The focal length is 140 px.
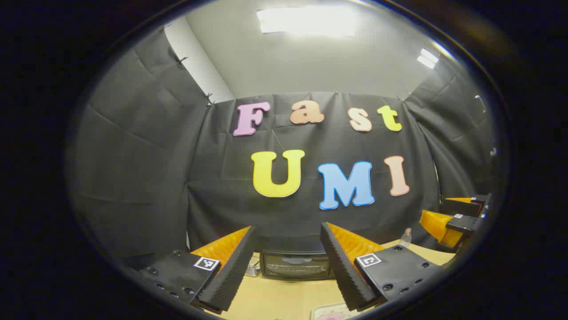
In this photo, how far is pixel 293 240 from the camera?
72.4 centimetres

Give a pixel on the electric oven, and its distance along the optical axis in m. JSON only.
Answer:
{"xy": [297, 264], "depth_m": 0.428}

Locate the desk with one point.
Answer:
(284, 297)

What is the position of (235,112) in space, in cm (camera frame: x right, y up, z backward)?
(-44.0, 51.3, -115.2)

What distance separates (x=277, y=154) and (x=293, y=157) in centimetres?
11.0

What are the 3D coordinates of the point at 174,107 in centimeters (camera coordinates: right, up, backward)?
(-82.6, 46.7, -74.0)

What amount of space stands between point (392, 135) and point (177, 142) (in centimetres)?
163.5

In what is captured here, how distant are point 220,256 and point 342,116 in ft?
3.849

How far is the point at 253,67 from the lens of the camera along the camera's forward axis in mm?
1850

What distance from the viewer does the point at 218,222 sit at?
803 millimetres

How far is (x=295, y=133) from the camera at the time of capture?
3.261 feet

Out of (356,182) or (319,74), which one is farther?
(319,74)

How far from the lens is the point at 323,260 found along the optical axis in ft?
1.340

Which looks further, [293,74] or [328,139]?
[293,74]

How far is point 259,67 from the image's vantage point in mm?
1855

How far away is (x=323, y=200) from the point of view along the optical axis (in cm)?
79.7

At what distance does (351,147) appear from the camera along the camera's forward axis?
893 mm

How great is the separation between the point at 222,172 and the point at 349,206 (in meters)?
0.873
